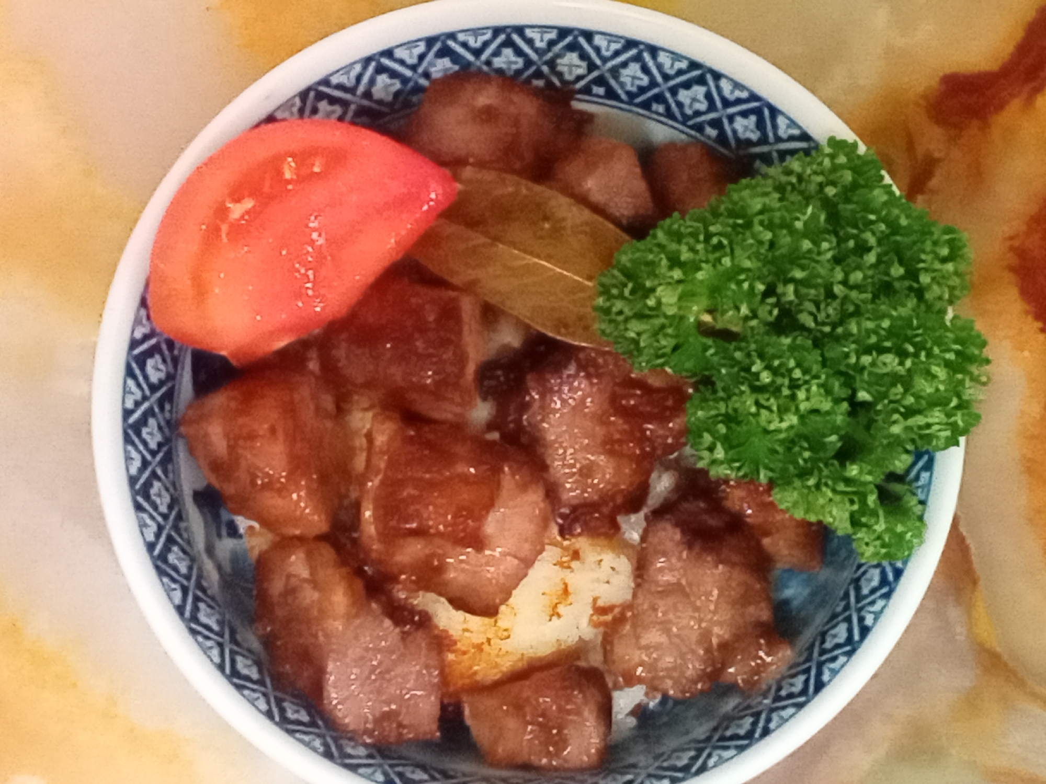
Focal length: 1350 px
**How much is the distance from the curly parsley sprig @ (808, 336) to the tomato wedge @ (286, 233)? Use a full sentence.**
The Euclidean distance from the curly parsley sprig @ (808, 336) to the tomato wedge @ (286, 233) measures 8.9 centimetres.

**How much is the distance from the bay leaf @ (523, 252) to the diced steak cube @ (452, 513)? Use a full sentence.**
The Euclidean distance from the bay leaf @ (523, 252) to the diced steak cube @ (452, 513) measures 4.9 centimetres.

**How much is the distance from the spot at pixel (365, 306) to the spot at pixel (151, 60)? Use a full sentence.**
The Euclidean distance from the spot at pixel (365, 306) to the spot at pixel (151, 60) measures 7.1 centimetres.

